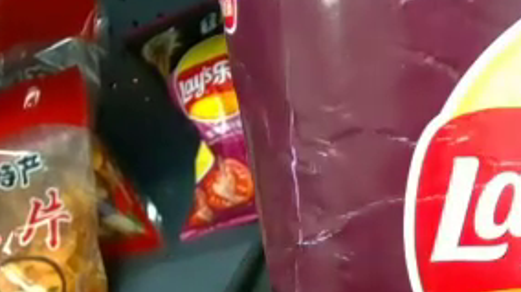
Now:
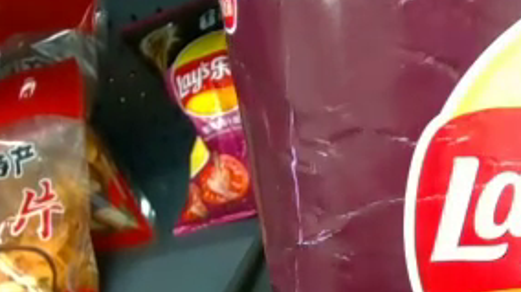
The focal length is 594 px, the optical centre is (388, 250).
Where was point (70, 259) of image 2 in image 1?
[79, 268]
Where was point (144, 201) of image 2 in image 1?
[150, 206]
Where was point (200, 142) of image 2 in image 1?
[205, 146]
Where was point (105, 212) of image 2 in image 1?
[112, 218]
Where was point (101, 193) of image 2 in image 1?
[108, 200]
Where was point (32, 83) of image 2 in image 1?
[36, 92]
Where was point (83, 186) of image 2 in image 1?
[90, 194]
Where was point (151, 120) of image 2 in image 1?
[155, 125]
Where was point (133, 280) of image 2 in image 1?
[141, 286]
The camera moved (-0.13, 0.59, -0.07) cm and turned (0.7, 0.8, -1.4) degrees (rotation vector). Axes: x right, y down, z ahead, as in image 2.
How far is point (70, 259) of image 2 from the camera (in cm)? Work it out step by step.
In image 1: (79, 268)
Lens distortion: small
Without the rotation = (79, 268) rotated by (-0.7, -0.8, 1.4) degrees = (68, 268)
Parallax in y = 268 - 259 = 9 px, too small to triangulate
Estimated depth ≈ 45.0 cm
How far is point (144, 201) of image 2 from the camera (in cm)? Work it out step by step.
In image 1: (150, 206)
Lens distortion: small
Without the rotation = (150, 206) rotated by (-0.7, -0.8, 1.4) degrees = (142, 207)
Parallax in y = 207 - 201 = 6 px, too small to triangulate
Estimated depth ≈ 55.0 cm
